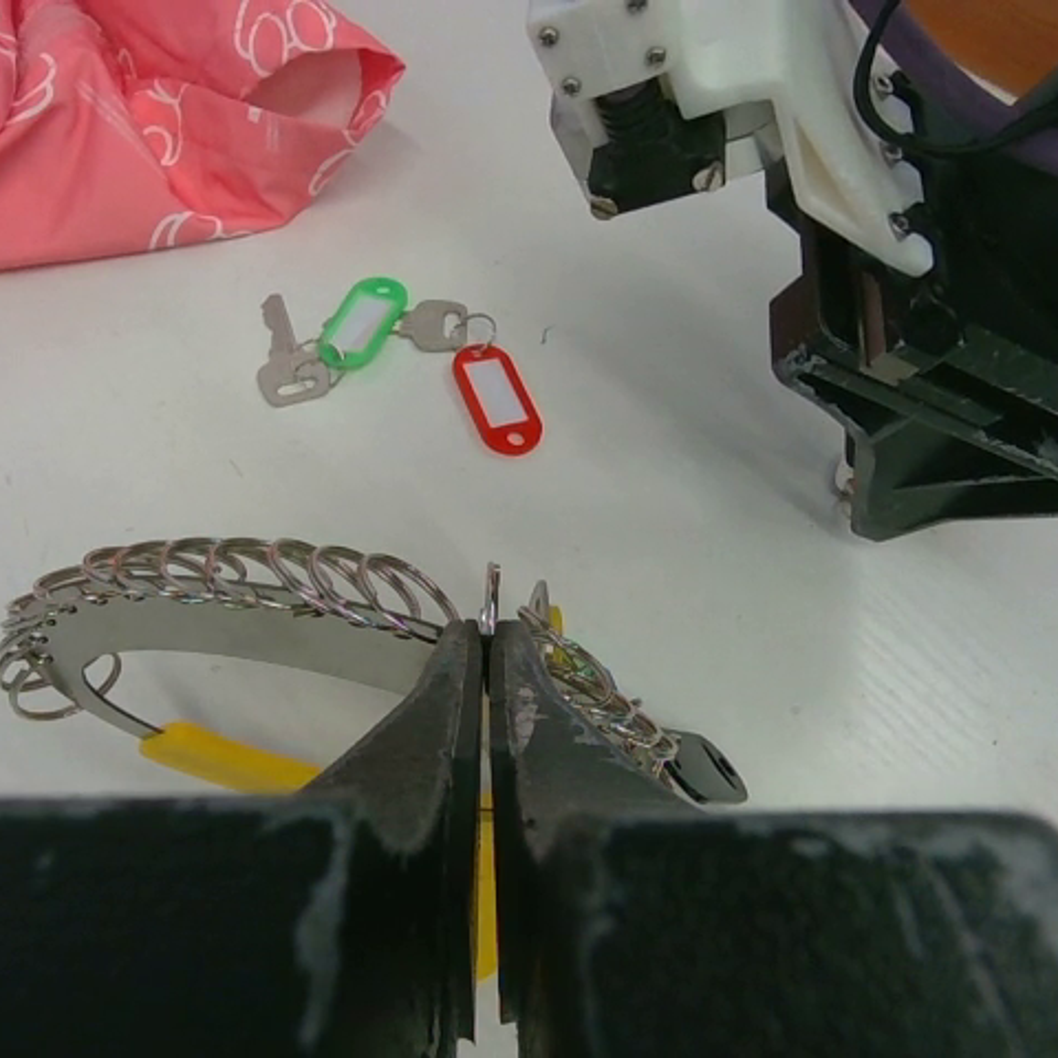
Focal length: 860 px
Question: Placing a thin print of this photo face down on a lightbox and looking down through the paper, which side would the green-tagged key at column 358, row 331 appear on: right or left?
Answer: Right

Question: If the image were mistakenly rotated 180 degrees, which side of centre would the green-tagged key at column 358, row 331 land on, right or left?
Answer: Right

